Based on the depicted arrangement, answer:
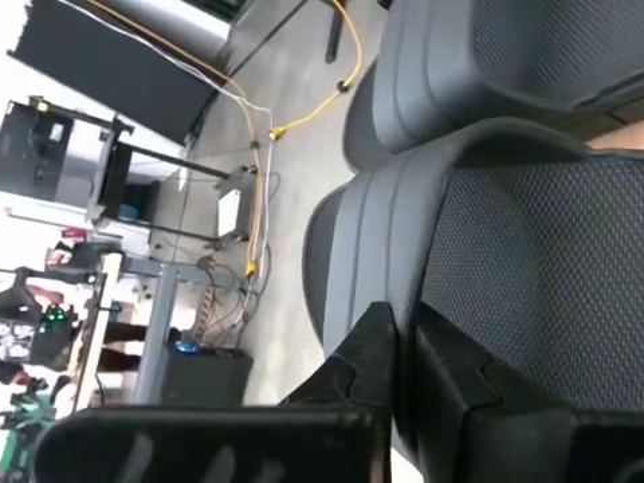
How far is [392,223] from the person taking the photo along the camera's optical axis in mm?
110

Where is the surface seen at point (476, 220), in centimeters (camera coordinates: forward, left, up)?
(14.3, -5.3, 0.7)

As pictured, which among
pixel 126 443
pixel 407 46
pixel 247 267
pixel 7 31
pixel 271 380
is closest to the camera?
pixel 126 443

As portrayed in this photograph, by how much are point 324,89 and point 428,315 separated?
8.664ft

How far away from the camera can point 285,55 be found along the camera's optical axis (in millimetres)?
3211

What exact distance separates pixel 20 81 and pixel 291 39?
2.346 m

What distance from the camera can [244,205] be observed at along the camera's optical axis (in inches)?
120.17

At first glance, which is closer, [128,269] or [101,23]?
[128,269]

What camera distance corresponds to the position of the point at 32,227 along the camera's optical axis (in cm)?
361.0

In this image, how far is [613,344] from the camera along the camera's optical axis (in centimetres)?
11.4

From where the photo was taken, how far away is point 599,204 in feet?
0.393

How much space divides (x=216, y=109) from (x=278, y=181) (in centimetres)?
200.8

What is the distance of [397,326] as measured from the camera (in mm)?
89

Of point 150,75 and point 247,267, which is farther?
point 150,75

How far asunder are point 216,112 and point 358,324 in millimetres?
4650

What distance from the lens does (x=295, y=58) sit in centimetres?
302.7

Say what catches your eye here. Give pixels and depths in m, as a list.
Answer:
- black slide [570,270]: 0.123 m

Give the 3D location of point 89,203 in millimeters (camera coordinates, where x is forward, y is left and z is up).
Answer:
(2708, 1381, 227)
